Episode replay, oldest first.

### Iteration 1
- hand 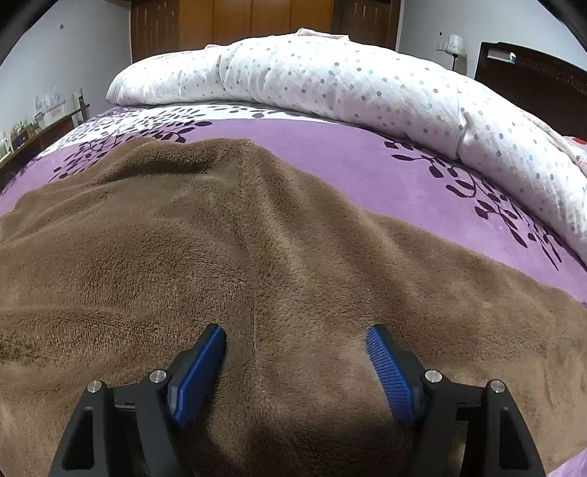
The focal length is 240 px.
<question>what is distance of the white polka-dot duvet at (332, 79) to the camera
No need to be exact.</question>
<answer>11 in</answer>

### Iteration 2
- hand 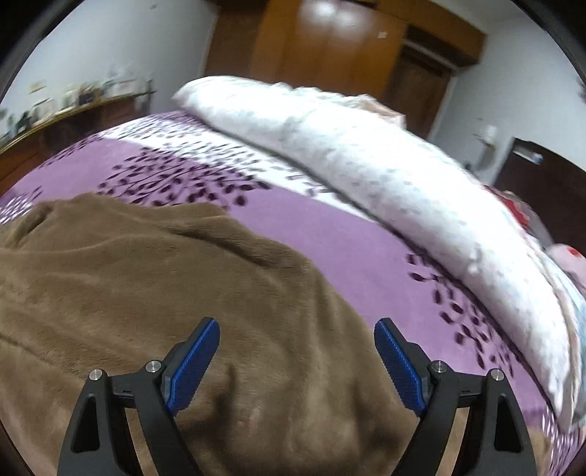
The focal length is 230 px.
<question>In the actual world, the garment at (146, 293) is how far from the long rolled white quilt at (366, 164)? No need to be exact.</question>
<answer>14 in</answer>
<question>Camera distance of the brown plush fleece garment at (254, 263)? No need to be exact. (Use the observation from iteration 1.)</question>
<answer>4 in</answer>
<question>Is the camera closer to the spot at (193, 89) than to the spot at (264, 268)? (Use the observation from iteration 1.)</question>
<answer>no</answer>

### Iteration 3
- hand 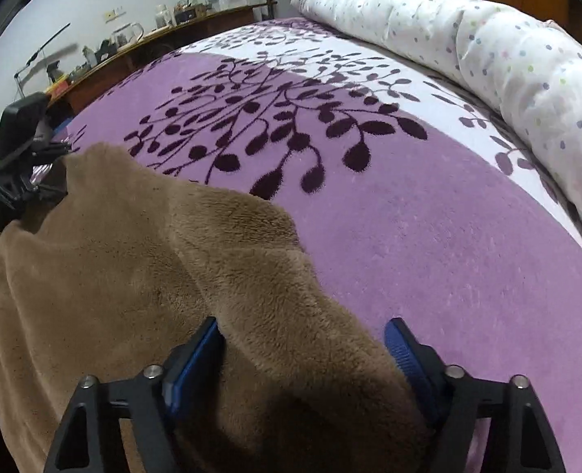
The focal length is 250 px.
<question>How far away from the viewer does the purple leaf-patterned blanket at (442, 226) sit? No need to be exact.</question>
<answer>5 in</answer>
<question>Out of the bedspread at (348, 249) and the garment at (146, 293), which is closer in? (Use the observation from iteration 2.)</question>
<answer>the garment</answer>
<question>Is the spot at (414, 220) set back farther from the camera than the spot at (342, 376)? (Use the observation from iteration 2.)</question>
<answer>yes</answer>
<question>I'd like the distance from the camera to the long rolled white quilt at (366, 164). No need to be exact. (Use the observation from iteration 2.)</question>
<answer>14 in</answer>
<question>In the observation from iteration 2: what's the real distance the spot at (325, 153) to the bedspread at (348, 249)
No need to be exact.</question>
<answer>8 in</answer>
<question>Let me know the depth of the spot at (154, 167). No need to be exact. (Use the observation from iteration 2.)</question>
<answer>14 in</answer>
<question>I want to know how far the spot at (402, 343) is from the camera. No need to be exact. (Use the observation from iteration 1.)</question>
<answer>3 in</answer>
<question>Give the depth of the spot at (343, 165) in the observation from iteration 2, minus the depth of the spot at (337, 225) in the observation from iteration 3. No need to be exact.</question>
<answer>9 in</answer>
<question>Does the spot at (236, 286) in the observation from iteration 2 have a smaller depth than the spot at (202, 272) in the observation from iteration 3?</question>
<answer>no</answer>
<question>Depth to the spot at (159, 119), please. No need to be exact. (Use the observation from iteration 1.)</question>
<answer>16 in</answer>
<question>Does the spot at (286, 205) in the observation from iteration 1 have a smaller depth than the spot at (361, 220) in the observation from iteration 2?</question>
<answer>yes</answer>
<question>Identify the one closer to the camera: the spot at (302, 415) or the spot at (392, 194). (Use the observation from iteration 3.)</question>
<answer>the spot at (302, 415)</answer>
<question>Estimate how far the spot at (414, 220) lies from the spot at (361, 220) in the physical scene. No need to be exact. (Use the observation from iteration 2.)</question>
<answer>4 in</answer>
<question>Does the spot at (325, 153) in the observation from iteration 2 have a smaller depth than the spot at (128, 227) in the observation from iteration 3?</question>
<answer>no</answer>
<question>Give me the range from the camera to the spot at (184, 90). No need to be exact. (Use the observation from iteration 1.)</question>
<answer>17 in</answer>
